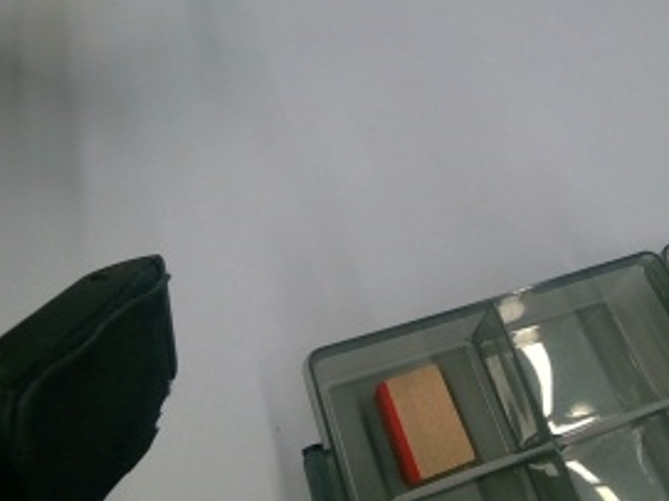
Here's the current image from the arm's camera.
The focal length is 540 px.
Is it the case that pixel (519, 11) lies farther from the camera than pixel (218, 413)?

yes

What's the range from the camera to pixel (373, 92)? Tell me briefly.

I'd estimate 27.6 centimetres.

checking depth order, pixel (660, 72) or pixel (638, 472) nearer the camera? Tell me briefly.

Looks like pixel (638, 472).

